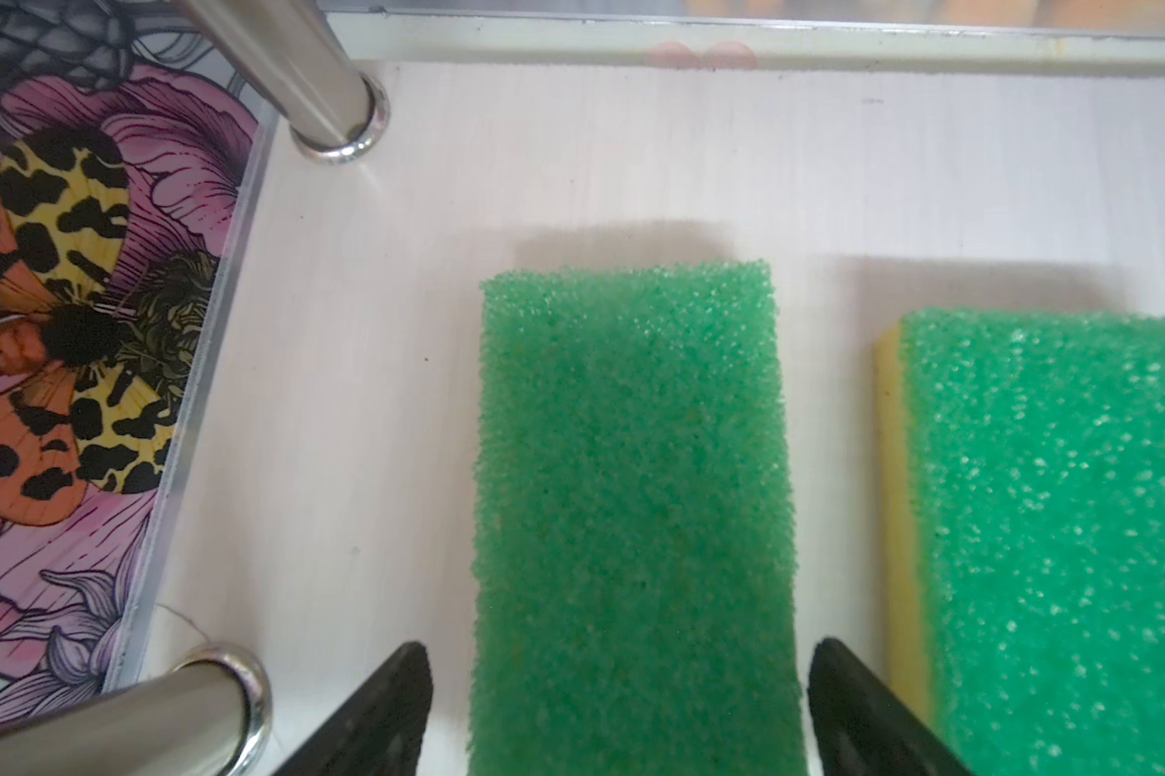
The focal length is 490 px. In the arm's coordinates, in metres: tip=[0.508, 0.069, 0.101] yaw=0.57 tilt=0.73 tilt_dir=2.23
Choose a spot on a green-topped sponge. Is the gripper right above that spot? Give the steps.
Green-topped sponge: pixel (1101, 564)
Going straight down, the gripper lands at: (618, 676)
Gap right in the image ≈ 0.094 m
Gap up in the image ≈ 0.019 m
Image right, in the arm's axes = (cos(yaw), sin(yaw)) = (cos(0.57), sin(0.57)) = (0.842, 0.540)
Image up, in the arm's axes = (-sin(yaw), cos(yaw)) = (-0.540, 0.842)
Move = gap right × image right + gap up × image up = 0.094 × (0.842, 0.540) + 0.019 × (-0.540, 0.842) = (0.069, 0.067) m
New position = tip + move = (0.508, 0.069) + (0.069, 0.067) = (0.577, 0.136) m
Distance to move = √(0.069² + 0.067²) = 0.096 m
Lined up (within 0.02 m)? 0.096 ≥ 0.02, so no
